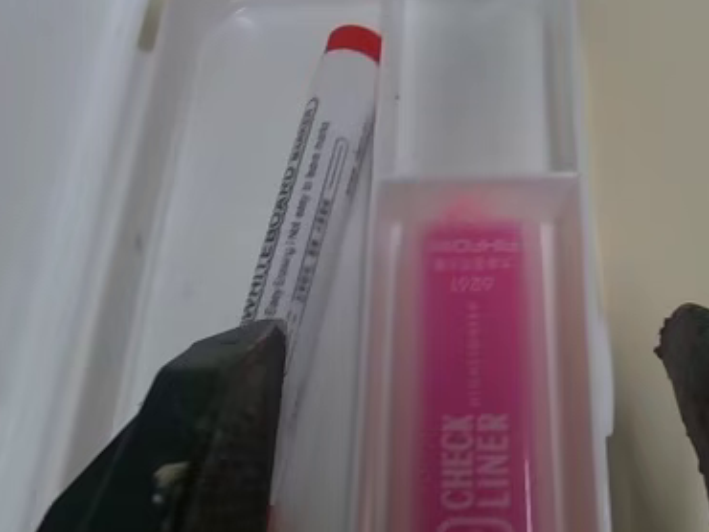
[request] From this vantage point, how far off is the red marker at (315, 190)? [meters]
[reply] approx. 0.146 m
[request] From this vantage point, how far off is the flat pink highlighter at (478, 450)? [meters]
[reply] approx. 0.116 m
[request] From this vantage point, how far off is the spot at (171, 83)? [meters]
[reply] approx. 0.168 m
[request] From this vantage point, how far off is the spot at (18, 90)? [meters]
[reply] approx. 0.142 m
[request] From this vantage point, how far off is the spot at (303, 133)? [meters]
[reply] approx. 0.152 m
